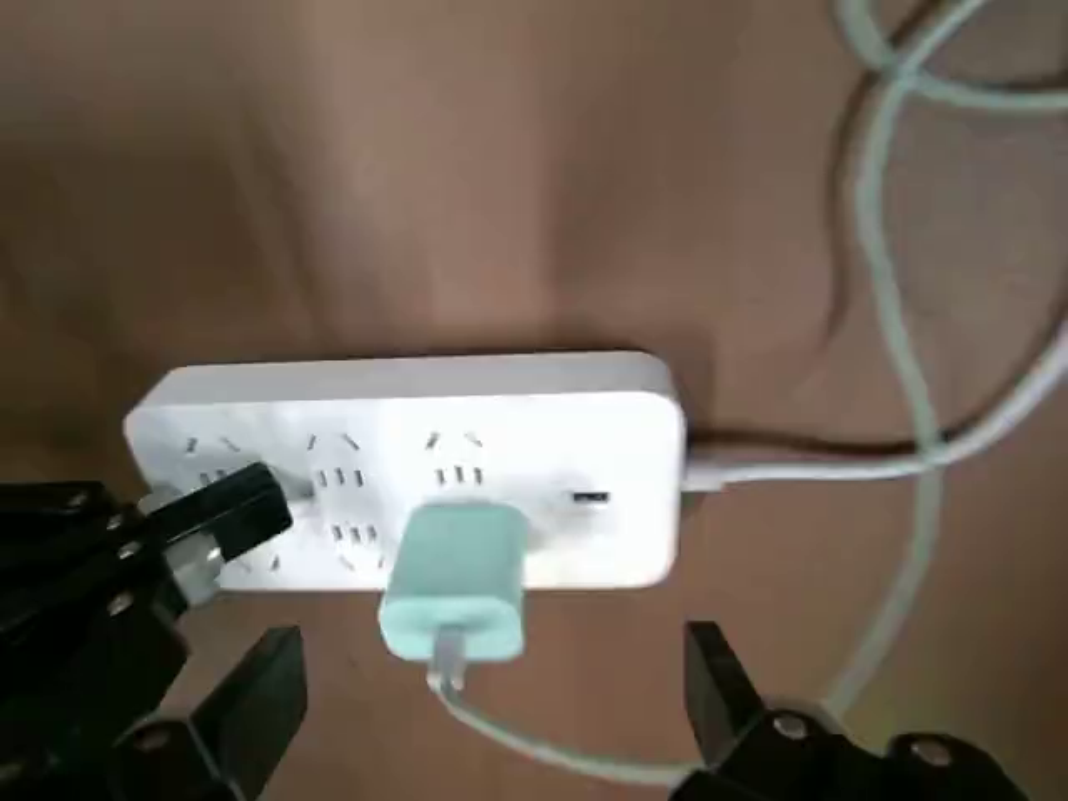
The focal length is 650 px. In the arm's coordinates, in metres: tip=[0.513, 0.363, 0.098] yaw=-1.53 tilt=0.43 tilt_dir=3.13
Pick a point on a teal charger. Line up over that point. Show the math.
Teal charger: at (458, 571)
Going straight down, the gripper lands at: (515, 465)
Offset right in the image ≈ -0.016 m
Offset up in the image ≈ -0.019 m
Image right, in the arm's axes = (cos(yaw), sin(yaw)) = (cos(-1.53), sin(-1.53)) = (0.041, -0.999)
Image up, in the arm's axes = (-sin(yaw), cos(yaw)) = (0.999, 0.041)
Move = offset right * image right + offset up * image up = -0.016 * (0.041, -0.999) + (-0.019) * (0.999, 0.041) = (-0.020, 0.015) m
Target = tip + move = (0.513, 0.363) + (-0.020, 0.015) = (0.493, 0.378) m
Length of the move = sqrt((-0.020)^2 + 0.015^2) = 0.025 m
Lined up before moving (within 0.02 m)? 0.025 >= 0.02, so no
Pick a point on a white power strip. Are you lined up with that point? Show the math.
White power strip: at (573, 438)
Going straight down, the gripper lands at: (515, 465)
Offset right in the image ≈ 0.018 m
Offset up in the image ≈ 0.011 m
Image right, in the arm's axes = (cos(yaw), sin(yaw)) = (cos(-1.53), sin(-1.53)) = (0.041, -0.999)
Image up, in the arm's axes = (-sin(yaw), cos(yaw)) = (0.999, 0.041)
Move = offset right * image right + offset up * image up = 0.018 * (0.041, -0.999) + 0.011 * (0.999, 0.041) = (0.012, -0.018) m
Target = tip + move = (0.513, 0.363) + (0.012, -0.018) = (0.525, 0.345) m
Length of the move = sqrt(0.012^2 + (-0.018)^2) = 0.022 m
Lined up (within 0.02 m)? 0.022 >= 0.02, so no
